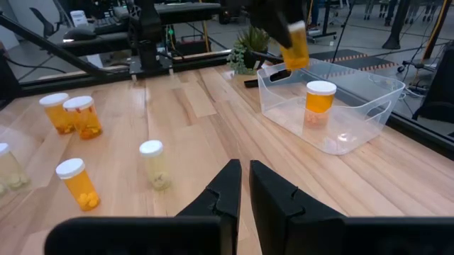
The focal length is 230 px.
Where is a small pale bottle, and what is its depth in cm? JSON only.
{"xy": [152, 147], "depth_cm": 27.5}
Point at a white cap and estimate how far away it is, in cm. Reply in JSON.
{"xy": [72, 167], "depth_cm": 25.0}
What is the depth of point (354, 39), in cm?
420.2
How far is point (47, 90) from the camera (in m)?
0.637
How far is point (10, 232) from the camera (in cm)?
25.6
